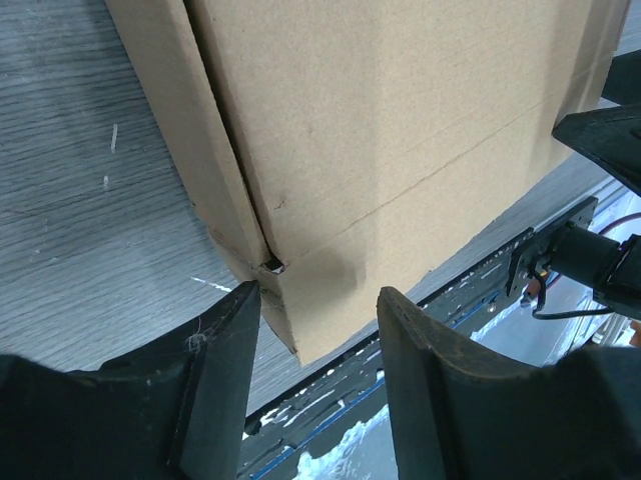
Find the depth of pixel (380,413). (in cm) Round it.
Pixel (380,413) sits about 39 centimetres away.
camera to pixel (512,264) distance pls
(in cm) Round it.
Its depth is about 45 centimetres.
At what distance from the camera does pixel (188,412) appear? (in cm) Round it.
It's roughly 7 centimetres from the lens.
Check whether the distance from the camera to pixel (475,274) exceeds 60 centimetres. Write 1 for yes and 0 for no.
0
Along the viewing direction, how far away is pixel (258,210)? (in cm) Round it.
Approximately 11 centimetres.
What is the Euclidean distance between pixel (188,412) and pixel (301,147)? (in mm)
It's about 72 millimetres.
